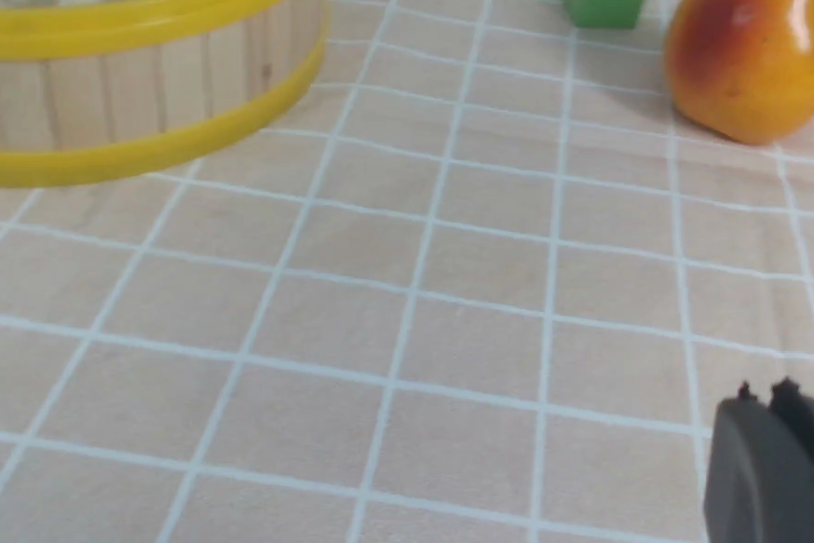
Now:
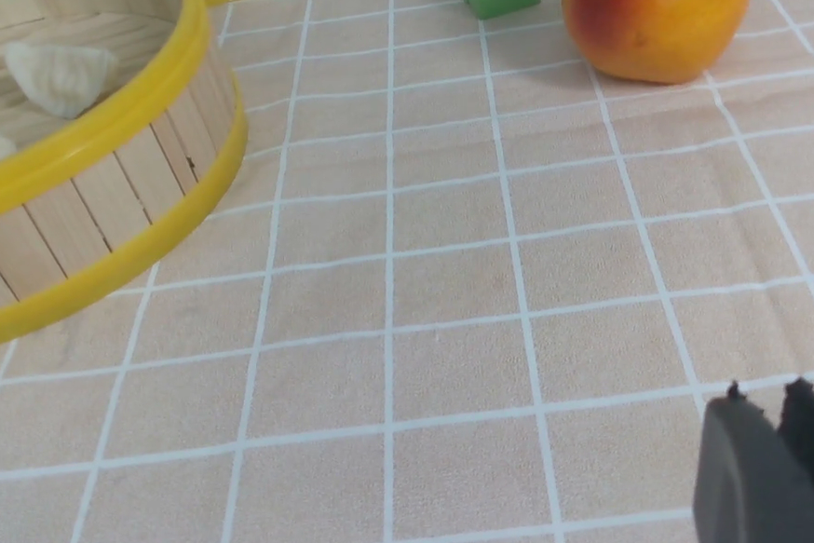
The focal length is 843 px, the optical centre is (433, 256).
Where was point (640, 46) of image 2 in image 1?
[730, 95]
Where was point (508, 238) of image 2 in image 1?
[550, 239]
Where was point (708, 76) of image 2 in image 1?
[777, 147]
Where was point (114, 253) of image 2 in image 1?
[165, 134]
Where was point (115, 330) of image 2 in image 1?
[144, 208]
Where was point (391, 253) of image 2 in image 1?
[433, 219]
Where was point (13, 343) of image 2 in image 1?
[37, 191]
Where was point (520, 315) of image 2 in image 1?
[543, 314]
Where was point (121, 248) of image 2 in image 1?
[174, 131]
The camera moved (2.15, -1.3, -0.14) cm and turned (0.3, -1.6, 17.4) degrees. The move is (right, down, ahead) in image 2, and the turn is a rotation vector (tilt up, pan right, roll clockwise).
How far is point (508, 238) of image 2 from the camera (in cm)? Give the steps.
In image 1: (550, 239)
Lens distortion: small
With the camera's turn undone = (550, 239) rotated by (-0.3, 1.6, -17.4) degrees = (564, 205)
Shift in x = 564 - 508 = 56 px
Pixels from centre = 564 - 433 = 131 px
Depth = (focal length * move right - pixels from centre * move ahead) / shift = (843 * 2.15 - 131 * (-0.14)) / 56 = (1812.45 - (-18.34)) / 56 = 1830.79 / 56 = 32.7 cm
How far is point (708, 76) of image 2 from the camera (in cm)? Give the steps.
In image 1: (777, 147)
Lens distortion: small
With the camera's turn undone = (777, 147) rotated by (-0.3, 1.6, -17.4) degrees = (756, 48)
Shift in x = 756 - 708 = 48 px
Pixels from centre = 756 - 433 = 323 px
Depth = (focal length * move right - pixels from centre * move ahead) / shift = (843 * 2.15 - 323 * (-0.14)) / 48 = (1812.45 - (-45.22)) / 48 = 1857.67 / 48 = 38.7 cm
